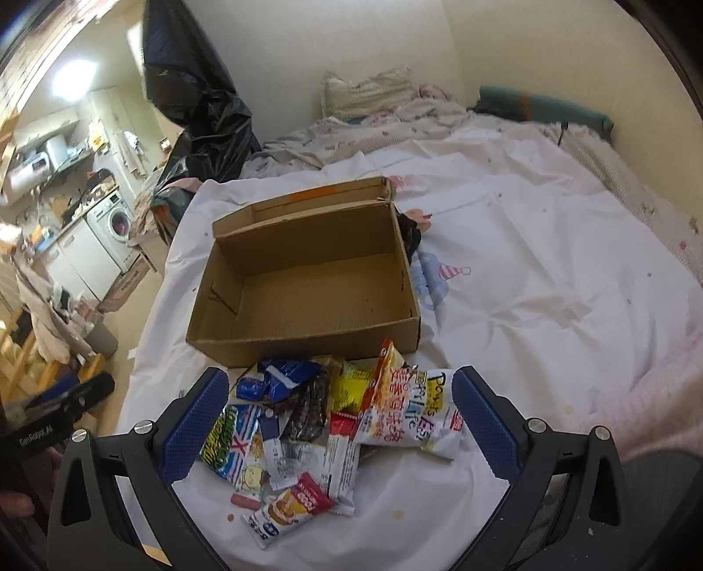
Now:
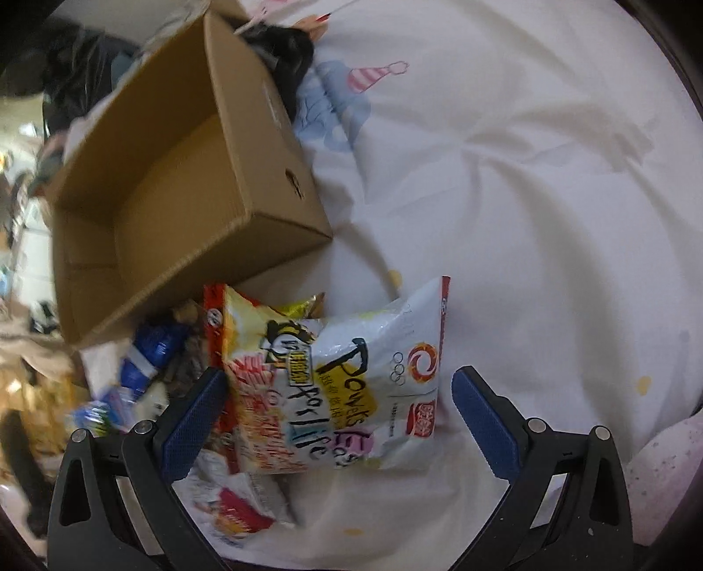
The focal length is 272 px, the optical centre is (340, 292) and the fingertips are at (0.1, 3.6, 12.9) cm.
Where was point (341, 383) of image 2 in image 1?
[434, 387]
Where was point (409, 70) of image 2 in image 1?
[471, 273]
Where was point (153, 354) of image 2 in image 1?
[292, 374]
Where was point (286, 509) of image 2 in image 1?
[353, 492]
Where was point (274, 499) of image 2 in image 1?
[353, 477]
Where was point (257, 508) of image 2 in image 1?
[329, 490]
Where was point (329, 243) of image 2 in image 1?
[416, 350]
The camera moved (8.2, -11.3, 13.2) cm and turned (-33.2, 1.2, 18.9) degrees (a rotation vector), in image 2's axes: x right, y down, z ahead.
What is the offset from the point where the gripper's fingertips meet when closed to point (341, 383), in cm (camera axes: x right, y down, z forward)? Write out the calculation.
In image 1: (434, 387)
Lens distortion: small
Without the rotation = (434, 387) rotated by (33.2, -1.2, -18.9) degrees = (427, 192)
Parallax in y = 192 - 383 = -191 px
Pixels from centre = 192 - 292 = -100 px
Depth = (focal length * move down - pixels from centre * move ahead) / parallax = (272 * (-11.3) - (-100) * 13.2) / (-191) = (-3073.6 - (-1320)) / (-191) = -1753.6 / (-191) = 9.2 cm
Right of the camera ≈ 0.1 cm
Down from the camera ≈ 3.2 cm
Offset = (right, down, depth) - fingertips = (0.1, 3.2, 9.2) - (0.1, 3.6, 12.9) = (0.0, -0.4, -3.7) cm
Is that point where the fingertips would close? maybe
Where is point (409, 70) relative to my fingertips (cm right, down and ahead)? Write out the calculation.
In image 1: (471, 273)
Lens distortion: too large to triangulate
Depth by eye ≈ 14.6 cm
Right of the camera ≈ 5.1 cm
Down from the camera ≈ -16.5 cm
Offset = (right, down, depth) - fingertips = (5.1, -16.5, 14.6) - (0.1, 3.6, 12.9) = (5.0, -20.1, 1.7) cm
Is that point where the fingertips would close? no
